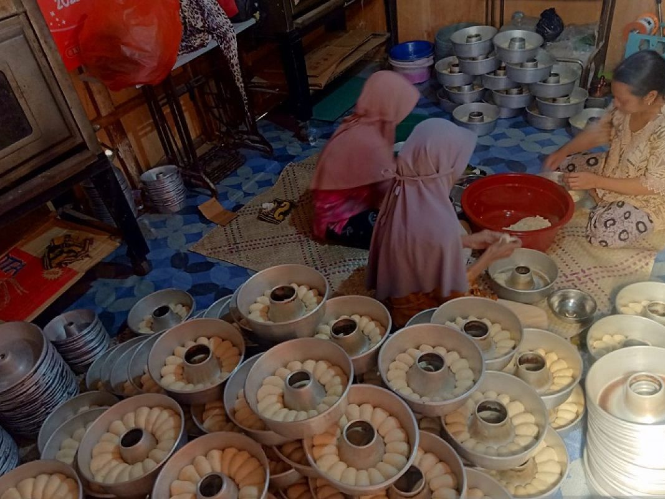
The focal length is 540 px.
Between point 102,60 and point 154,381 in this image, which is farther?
point 102,60

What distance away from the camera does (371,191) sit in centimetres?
330

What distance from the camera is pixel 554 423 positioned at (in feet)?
6.96

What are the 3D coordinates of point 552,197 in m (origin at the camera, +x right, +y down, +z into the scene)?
(1.32, -0.31, 3.22)

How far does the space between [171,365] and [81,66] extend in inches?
96.8

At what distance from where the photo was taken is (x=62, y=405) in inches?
86.1

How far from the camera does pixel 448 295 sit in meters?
2.46

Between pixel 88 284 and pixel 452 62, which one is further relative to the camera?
pixel 452 62

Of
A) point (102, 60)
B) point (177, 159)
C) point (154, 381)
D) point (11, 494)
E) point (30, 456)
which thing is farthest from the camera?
point (177, 159)

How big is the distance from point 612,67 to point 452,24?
5.06 ft

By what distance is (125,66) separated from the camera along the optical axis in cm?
319

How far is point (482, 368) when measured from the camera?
1.77 m

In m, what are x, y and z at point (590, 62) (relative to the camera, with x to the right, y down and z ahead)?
(2.07, -1.50, 4.32)

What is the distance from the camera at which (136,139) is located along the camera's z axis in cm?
423

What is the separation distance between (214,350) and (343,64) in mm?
3569

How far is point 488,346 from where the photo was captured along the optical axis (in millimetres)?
2024

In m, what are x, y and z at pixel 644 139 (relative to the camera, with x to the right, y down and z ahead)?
(1.64, -0.58, 2.83)

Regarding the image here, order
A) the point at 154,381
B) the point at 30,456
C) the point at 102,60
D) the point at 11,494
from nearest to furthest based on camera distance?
1. the point at 11,494
2. the point at 154,381
3. the point at 30,456
4. the point at 102,60

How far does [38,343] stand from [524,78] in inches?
151

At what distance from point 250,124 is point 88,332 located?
7.62 feet

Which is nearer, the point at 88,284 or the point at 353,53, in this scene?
the point at 88,284

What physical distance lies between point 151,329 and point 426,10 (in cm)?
424

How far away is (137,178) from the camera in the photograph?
429 cm
